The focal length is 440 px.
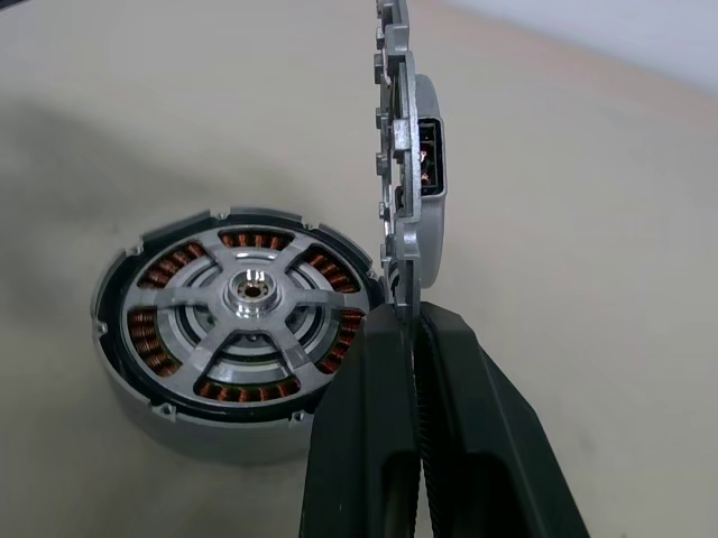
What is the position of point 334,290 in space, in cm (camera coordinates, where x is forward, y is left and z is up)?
(14.6, 0.6, -0.8)

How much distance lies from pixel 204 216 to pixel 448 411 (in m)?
0.116

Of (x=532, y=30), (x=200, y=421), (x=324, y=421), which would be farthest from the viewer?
(x=532, y=30)

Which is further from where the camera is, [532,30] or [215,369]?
[532,30]

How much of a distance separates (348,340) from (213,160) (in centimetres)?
13.4

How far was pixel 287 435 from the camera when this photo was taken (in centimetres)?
12.4

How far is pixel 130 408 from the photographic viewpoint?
0.447 ft

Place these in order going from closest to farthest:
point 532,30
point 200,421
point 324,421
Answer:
point 324,421 < point 200,421 < point 532,30

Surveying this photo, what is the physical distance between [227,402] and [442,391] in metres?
0.068

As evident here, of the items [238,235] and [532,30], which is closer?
[238,235]

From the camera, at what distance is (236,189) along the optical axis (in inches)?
8.29

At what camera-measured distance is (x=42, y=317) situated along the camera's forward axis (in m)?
0.151

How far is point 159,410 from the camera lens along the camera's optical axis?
11.4cm

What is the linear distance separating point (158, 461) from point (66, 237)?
102 millimetres

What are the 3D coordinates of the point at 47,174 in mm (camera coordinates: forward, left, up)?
(197, 138, 42)

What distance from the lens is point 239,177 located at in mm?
217

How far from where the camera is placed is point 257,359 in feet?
0.411

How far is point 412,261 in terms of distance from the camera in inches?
3.34

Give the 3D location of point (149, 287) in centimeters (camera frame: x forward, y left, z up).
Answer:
(13.5, 6.2, -0.6)

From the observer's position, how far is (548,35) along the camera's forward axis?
0.441 metres

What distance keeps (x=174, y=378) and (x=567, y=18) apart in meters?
0.501

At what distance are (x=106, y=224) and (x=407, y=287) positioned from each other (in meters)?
0.151

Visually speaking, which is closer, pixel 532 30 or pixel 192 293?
pixel 192 293
